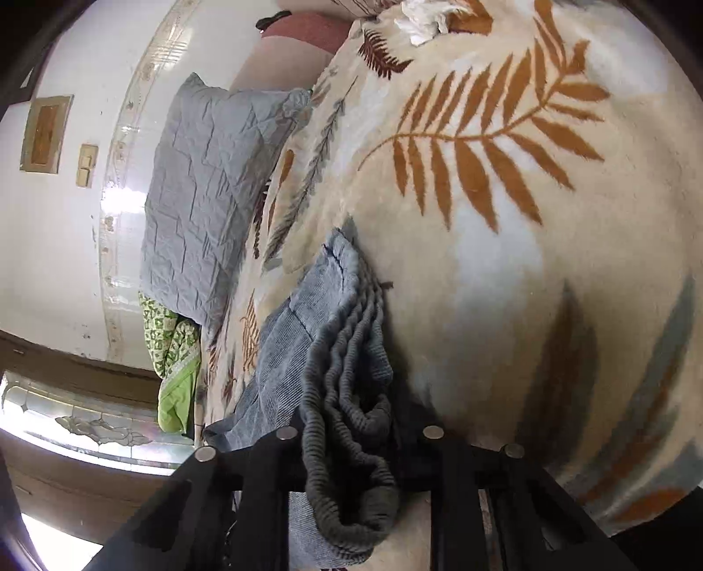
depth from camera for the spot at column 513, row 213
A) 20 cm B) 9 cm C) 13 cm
B
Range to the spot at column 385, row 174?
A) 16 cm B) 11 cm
A
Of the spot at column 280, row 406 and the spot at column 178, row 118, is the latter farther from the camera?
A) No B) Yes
B
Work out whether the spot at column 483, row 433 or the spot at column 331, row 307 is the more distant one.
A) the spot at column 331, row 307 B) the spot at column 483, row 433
A
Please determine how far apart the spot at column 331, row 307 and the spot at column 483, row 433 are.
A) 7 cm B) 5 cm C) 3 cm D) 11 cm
D
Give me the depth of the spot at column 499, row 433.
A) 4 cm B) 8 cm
B
